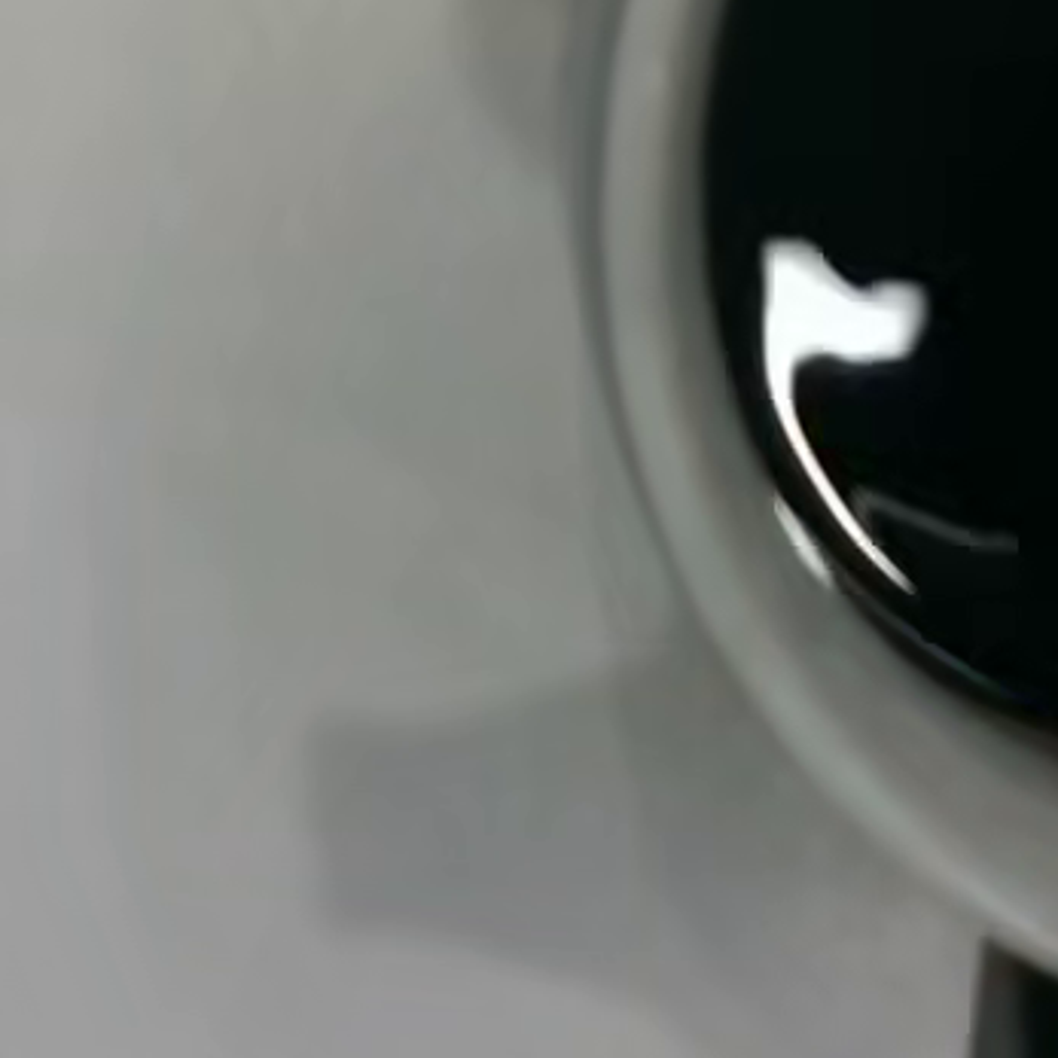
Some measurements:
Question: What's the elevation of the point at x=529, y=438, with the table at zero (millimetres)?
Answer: It's 0 millimeters up.

